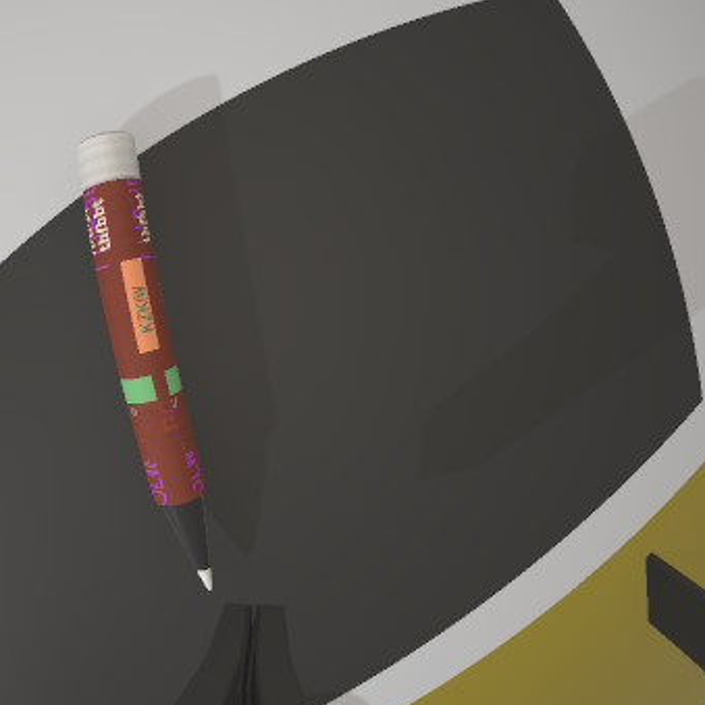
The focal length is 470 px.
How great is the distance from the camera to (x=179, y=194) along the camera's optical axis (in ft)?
0.41

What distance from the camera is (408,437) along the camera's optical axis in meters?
0.16

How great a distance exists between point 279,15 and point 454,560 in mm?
209

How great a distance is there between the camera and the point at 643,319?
0.619ft

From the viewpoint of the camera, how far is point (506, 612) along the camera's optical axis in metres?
0.19

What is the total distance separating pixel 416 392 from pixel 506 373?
3.7 cm

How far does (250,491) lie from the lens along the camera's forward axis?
146 mm

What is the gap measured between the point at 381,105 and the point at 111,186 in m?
0.09

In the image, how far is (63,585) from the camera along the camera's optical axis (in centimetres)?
12.9

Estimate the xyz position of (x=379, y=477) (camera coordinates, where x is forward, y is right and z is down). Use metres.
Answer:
(0.159, 0.010, 0.043)

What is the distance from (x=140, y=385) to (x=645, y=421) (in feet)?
0.71

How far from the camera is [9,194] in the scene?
0.11 meters

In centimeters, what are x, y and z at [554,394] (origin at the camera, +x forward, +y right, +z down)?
(17.7, 8.1, 1.4)

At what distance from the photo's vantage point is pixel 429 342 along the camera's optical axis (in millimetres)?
157

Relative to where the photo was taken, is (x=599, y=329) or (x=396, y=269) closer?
(x=396, y=269)

